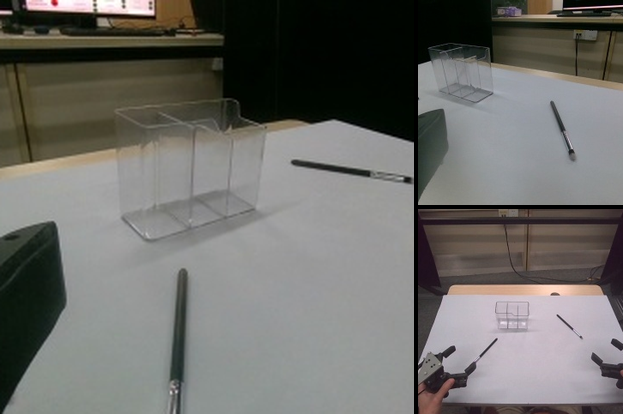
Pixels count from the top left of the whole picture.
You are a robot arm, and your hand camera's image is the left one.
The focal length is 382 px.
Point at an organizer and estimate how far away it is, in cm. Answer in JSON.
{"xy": [192, 165], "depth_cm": 30.8}
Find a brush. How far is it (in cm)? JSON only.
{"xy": [179, 334], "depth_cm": 23.0}
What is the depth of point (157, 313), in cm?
25.0
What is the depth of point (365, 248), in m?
0.333
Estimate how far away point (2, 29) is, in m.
1.464
